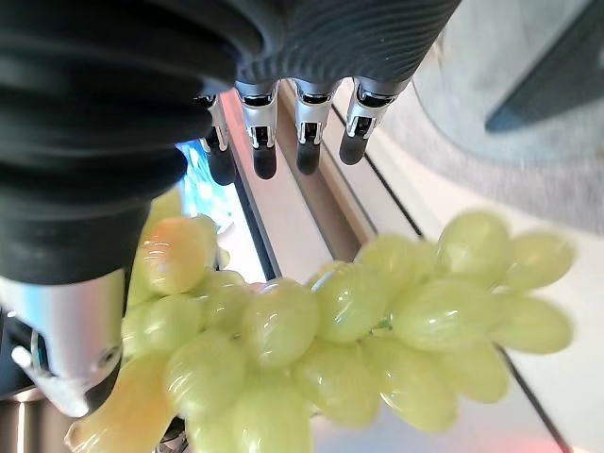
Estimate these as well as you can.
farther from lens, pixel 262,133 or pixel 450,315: pixel 262,133
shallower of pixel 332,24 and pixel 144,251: pixel 332,24
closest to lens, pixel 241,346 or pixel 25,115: pixel 25,115
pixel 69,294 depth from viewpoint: 0.058 m
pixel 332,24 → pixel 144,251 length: 0.079 m
